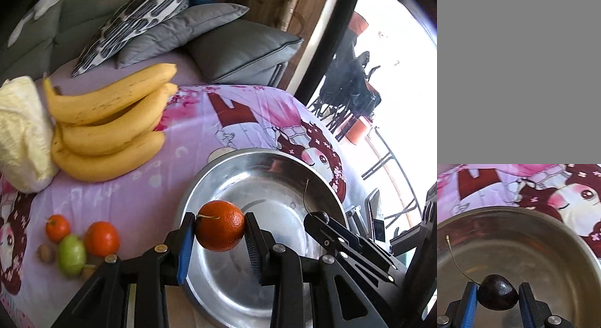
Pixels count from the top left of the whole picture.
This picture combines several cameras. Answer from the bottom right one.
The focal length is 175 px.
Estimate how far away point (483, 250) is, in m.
0.216
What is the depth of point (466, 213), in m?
0.214
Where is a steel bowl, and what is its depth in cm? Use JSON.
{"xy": [578, 245], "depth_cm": 14.8}
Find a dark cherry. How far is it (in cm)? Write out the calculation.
Location: (497, 292)
Edges: (480, 283), (515, 304)
Size in pixels = sqrt((515 - 480)^2 + (304 - 283)^2) = 41 px
Actual size ≈ 2.8 cm
Distance from the camera = focal length * actual size / size in pixels = 175 * 2.8 / 41 = 12.0 cm
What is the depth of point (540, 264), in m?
0.183
